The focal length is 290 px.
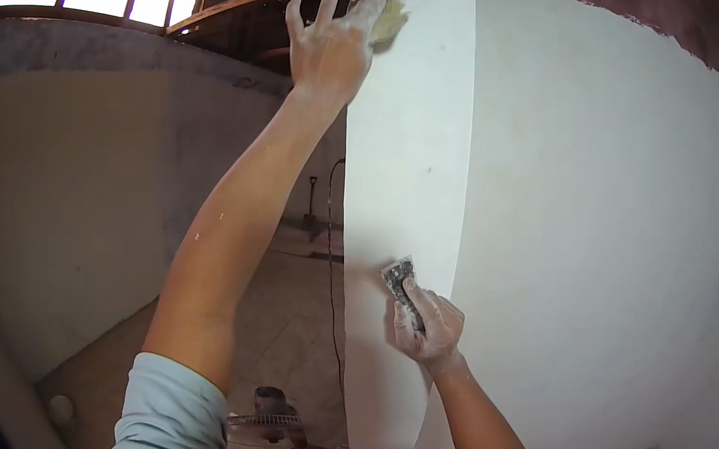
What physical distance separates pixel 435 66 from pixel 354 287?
1.064 ft

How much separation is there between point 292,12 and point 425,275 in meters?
0.375

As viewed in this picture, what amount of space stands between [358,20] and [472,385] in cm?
50.7

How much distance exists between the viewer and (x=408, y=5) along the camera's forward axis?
0.281 meters

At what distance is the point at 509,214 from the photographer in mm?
599

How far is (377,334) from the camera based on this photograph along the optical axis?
43.5cm

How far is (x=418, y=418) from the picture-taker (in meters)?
0.497

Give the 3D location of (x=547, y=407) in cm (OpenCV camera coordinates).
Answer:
(87.5, 91.3, 95.8)

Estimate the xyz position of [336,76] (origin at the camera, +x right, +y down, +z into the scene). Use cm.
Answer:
(-2.7, -15.9, 28.0)

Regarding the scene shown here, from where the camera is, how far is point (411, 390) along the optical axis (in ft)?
1.529

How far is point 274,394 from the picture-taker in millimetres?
841

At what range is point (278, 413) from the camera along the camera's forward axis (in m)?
0.842

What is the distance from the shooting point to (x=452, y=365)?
364mm

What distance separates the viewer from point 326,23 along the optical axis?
0.869 ft

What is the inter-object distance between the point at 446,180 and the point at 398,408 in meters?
0.455

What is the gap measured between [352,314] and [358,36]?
0.384 metres

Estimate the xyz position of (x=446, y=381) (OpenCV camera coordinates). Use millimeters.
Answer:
(119, 225, 352)
